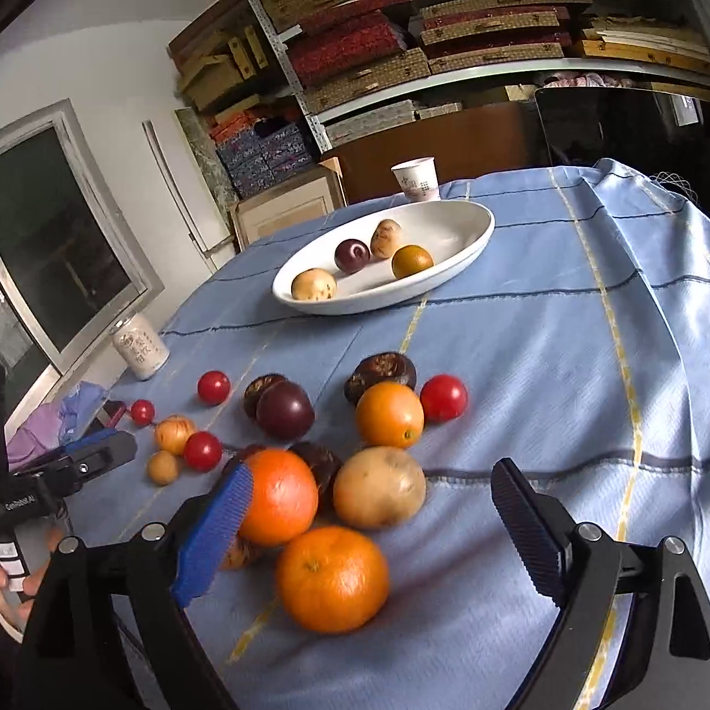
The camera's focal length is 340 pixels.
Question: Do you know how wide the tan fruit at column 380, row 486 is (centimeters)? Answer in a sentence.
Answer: For the tan fruit at column 380, row 486, the width is 4.3 centimeters.

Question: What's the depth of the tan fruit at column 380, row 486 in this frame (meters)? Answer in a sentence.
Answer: From where the picture was taken, the tan fruit at column 380, row 486 is about 0.142 meters away.

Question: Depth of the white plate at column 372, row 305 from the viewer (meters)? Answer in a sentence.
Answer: From where the picture was taken, the white plate at column 372, row 305 is about 0.278 meters away.

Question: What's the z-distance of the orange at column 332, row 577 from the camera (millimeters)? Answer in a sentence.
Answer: The z-distance from the camera to the orange at column 332, row 577 is 106 millimeters.

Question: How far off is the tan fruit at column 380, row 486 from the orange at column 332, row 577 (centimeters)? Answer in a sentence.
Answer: The actual distance between the orange at column 332, row 577 and the tan fruit at column 380, row 486 is close to 4.7 centimeters.

